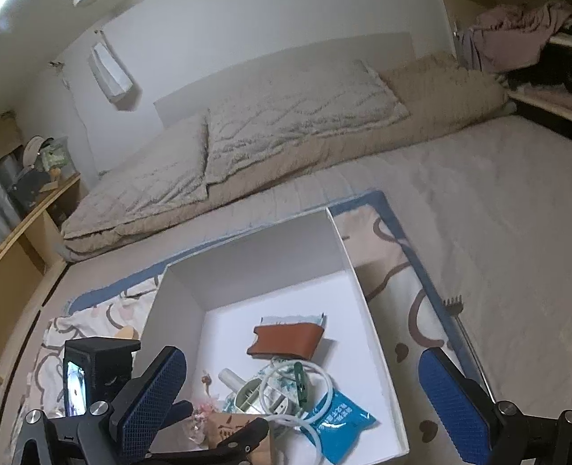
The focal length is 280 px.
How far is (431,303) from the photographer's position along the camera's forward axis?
0.275m

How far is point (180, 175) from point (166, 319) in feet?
1.723

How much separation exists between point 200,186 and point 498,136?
2.778 ft

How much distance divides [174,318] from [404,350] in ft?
0.947

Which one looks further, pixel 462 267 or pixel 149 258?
pixel 149 258

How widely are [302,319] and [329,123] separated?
572 mm

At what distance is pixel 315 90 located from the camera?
78.2 cm

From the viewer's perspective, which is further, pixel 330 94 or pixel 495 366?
pixel 330 94

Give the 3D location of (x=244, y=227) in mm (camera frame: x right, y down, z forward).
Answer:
(-90, -11, 598)

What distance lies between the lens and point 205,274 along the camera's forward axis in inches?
14.43

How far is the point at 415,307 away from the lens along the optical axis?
0.914 ft

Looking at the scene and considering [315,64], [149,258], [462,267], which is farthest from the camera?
[315,64]

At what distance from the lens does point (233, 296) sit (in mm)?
389

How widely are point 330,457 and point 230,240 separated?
0.275 metres

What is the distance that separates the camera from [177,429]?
0.231 metres

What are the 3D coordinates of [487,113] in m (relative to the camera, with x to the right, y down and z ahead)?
(0.606, -0.393, 0.621)

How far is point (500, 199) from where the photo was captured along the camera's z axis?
38.3 cm

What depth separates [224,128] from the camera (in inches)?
29.97

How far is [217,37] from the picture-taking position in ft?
2.597

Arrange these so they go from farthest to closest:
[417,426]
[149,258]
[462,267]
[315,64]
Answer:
[315,64] → [149,258] → [462,267] → [417,426]

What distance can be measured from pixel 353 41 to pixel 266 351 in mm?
1077

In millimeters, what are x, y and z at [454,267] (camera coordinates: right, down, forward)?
(225, 41, 316)

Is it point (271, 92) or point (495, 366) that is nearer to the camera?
point (495, 366)
